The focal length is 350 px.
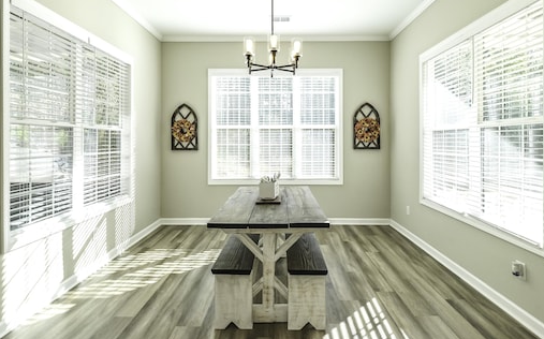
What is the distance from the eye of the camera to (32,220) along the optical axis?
2.61m

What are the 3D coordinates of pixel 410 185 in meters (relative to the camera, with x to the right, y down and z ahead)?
(1.82, 0.20, 4.70)

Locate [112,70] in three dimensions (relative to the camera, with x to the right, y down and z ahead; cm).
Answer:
(-180, -112, 383)

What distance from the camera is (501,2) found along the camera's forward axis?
9.05 feet

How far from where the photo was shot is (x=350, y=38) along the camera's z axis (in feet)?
17.4

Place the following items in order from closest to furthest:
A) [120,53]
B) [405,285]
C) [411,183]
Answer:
[405,285] → [120,53] → [411,183]

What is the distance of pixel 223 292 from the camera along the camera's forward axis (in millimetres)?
2442

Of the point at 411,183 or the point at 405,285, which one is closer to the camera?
the point at 405,285

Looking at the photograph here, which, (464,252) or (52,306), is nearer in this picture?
(52,306)

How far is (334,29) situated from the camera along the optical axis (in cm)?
501

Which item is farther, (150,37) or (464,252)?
(150,37)

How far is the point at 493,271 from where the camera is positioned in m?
2.94

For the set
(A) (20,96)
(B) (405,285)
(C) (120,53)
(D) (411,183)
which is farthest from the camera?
(D) (411,183)

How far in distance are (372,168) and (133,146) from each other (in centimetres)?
350

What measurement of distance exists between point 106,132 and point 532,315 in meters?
4.07

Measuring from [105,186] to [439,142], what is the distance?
3.71m

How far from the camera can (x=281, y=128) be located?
5.44 m

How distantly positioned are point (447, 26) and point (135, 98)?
12.2 ft

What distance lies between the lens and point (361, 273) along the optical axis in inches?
138

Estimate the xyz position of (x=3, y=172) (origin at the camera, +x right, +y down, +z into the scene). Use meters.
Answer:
(-1.79, 0.02, 2.27)

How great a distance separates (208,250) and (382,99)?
3425mm

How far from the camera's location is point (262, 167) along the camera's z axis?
18.0ft

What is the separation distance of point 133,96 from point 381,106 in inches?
142
